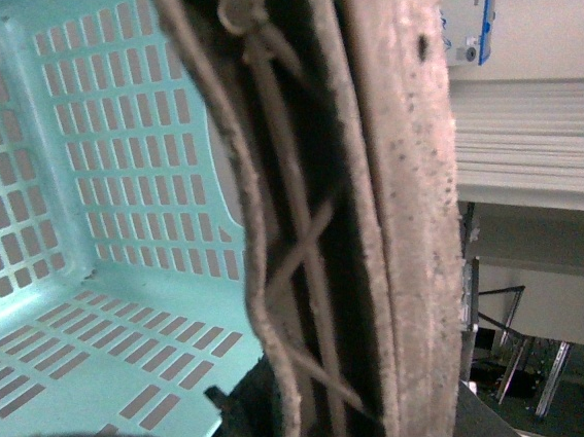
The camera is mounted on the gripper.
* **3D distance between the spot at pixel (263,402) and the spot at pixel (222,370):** 178 mm
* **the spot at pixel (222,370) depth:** 246 mm
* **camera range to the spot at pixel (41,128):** 309 mm
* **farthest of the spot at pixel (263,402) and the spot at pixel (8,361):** The spot at pixel (8,361)
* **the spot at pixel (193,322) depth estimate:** 290 mm
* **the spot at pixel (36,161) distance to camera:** 312 mm
